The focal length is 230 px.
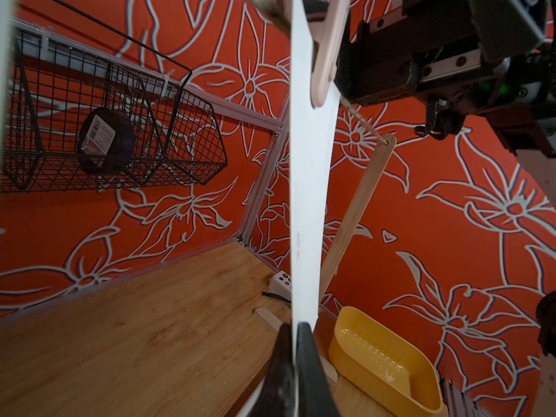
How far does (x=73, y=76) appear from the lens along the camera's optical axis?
33.1 centimetres

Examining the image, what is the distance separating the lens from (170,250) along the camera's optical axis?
2.137 feet

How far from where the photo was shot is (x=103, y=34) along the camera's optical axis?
0.336m

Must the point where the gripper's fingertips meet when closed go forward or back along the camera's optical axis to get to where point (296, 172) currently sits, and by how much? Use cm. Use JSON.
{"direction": "back", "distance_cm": 2.6}

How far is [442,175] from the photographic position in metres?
0.554

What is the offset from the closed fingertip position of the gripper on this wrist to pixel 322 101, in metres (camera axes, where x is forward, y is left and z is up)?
(-0.012, -0.009, 0.085)

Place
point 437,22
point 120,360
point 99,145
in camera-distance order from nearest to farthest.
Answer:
point 437,22 → point 99,145 → point 120,360

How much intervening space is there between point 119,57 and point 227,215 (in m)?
0.484

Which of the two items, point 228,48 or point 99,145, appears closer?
point 99,145

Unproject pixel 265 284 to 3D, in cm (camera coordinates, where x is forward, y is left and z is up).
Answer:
(68.7, 3.2, -20.4)

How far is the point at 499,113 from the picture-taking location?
6.28 inches

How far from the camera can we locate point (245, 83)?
22.58 inches

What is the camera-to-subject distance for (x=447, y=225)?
0.562m

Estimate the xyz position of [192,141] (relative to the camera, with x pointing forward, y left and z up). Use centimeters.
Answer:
(53.5, 18.8, 14.2)

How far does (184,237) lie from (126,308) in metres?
0.216

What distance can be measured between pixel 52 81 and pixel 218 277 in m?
0.478

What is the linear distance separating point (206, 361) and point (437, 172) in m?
0.644

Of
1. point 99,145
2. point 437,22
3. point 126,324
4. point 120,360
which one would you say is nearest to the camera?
point 437,22

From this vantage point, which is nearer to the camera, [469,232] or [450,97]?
[450,97]

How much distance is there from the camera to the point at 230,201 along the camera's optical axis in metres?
0.760

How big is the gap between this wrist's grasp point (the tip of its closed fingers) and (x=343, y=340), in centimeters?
58.3

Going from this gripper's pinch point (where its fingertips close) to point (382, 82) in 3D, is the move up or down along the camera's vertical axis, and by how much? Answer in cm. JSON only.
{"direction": "up", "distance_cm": 13.4}

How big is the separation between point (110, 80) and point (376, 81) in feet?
1.207

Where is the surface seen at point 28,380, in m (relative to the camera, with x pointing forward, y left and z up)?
(0.348, 0.331, -0.215)

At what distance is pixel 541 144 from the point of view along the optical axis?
0.185 meters

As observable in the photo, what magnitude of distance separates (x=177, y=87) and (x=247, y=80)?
212mm
